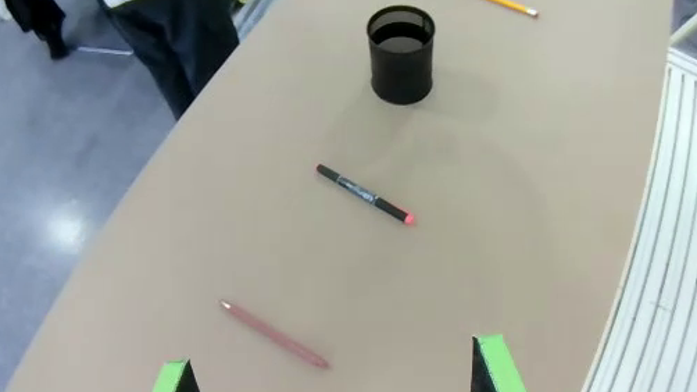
<question>If the thin dark red pen at (243,314) and the black pen at (370,196) swapped places, which one would move rightward in the picture, the thin dark red pen at (243,314) or the black pen at (370,196)?</question>
<answer>the thin dark red pen</answer>
<question>If the thin dark red pen at (243,314) is pushed straight away from the black pen at (370,196), which way does the thin dark red pen at (243,314) slide in the image, right or left?</question>
<answer>left</answer>
<question>In image coordinates where y increases downward, which object has the bigger y value: the black pen at (370,196) or the thin dark red pen at (243,314)?</question>
<answer>the thin dark red pen</answer>
